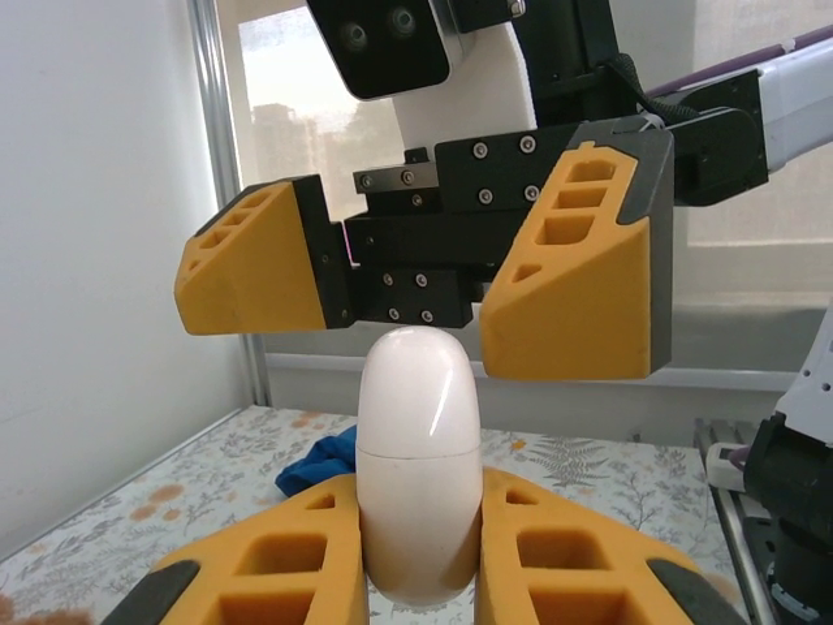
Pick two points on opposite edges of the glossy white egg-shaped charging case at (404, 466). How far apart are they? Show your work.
True size ≈ 1.9 cm
Edges: (357, 466), (480, 466)
Apparent size = 480 - 357 = 123 px
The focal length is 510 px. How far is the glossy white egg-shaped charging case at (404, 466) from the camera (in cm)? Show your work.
Depth = focal length · true size / apparent size = 510 · 1.9 / 123 = 7.9 cm
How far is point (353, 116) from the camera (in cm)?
81.8
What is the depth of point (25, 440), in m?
0.610
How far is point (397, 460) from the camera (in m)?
0.075
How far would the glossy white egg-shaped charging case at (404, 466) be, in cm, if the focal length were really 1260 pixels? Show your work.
Depth = focal length · true size / apparent size = 1260 · 1.9 / 123 = 19.5 cm
